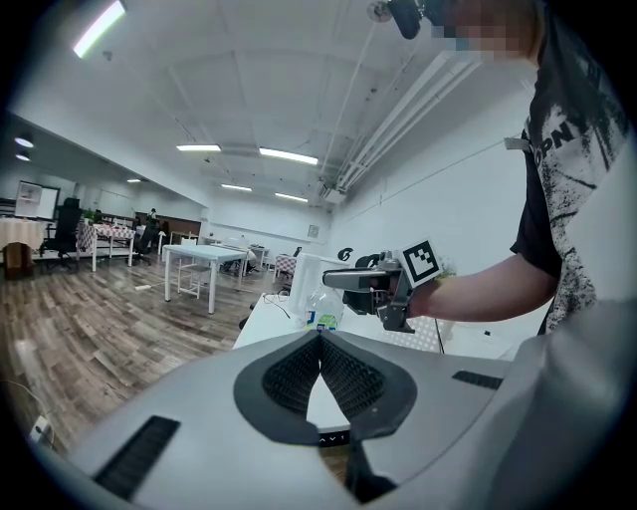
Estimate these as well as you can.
The estimated depth of the bottle located at (x=318, y=311) from the camera is 0.8 feet.
From the lens, the spot at pixel (x=256, y=207) is about 18.6 feet away.
Between the spot at pixel (x=419, y=218) and the spot at pixel (x=370, y=148), the more distant from the lens is the spot at pixel (x=370, y=148).
The distance from the camera to the spot at pixel (x=200, y=213) is 17.5 feet.
Checking the spot at pixel (x=404, y=260) against the spot at pixel (x=437, y=248), the one with less depth is the spot at pixel (x=404, y=260).
